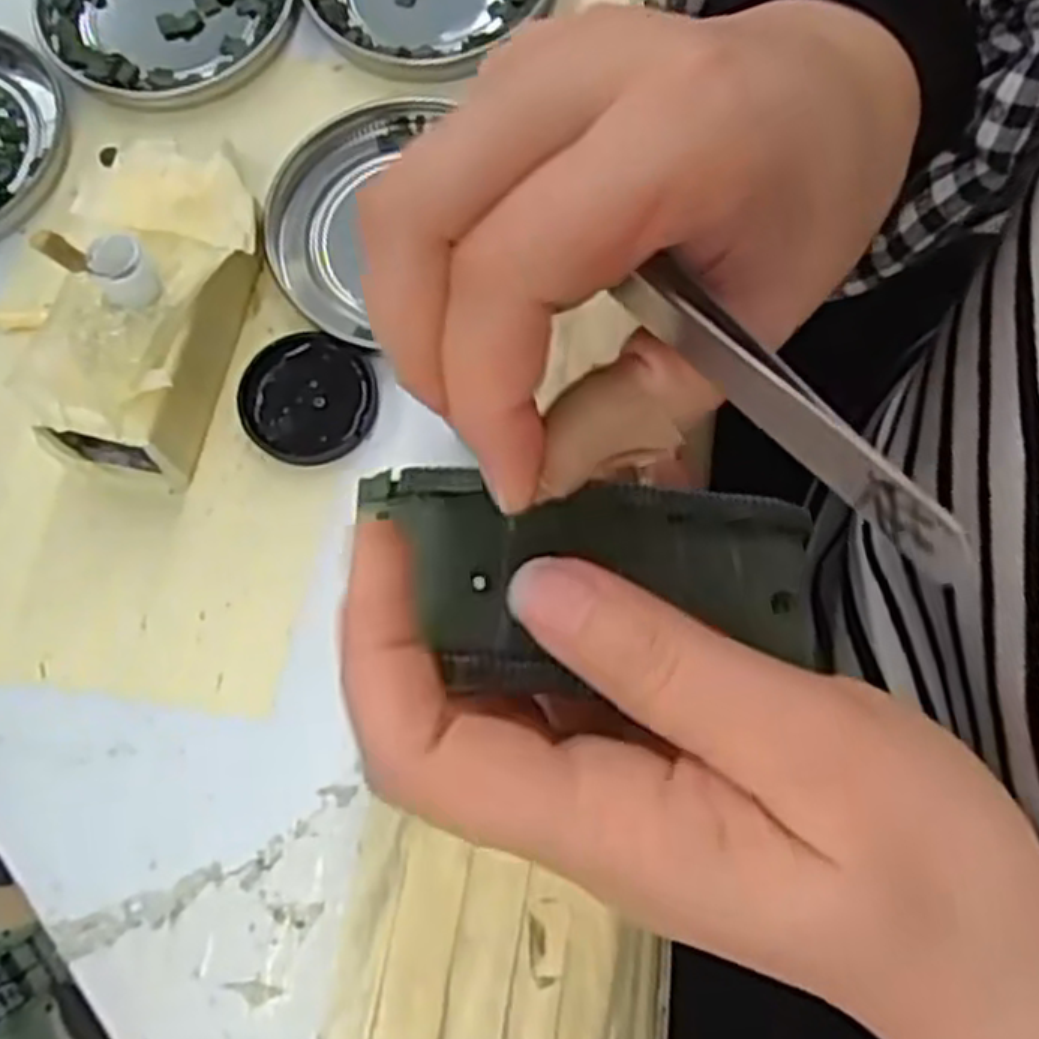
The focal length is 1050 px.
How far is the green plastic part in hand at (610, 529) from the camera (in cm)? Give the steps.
Edges: (360, 520), (812, 520)
Physical size ≈ 9.3 cm
Size in pixels = 812 − 360 = 452 px
Distance = focal length × physical size ÷ size in pixels = 1050 × 9.3 ÷ 452 = 21.6 cm
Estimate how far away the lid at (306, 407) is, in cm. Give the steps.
Edges: (235, 396), (379, 396)
Physical size ≈ 3.8 cm
Size in pixels = 379 − 235 = 144 px
Distance = focal length × physical size ÷ size in pixels = 1050 × 3.8 ÷ 144 = 27.7 cm
